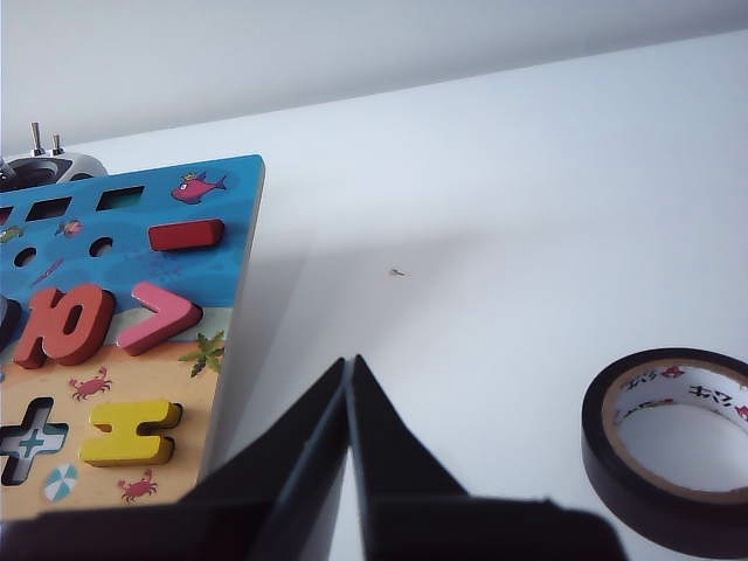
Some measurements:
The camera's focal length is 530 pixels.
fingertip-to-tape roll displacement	Right 9.0 cm, then down 3.8 cm, then back 1.3 cm
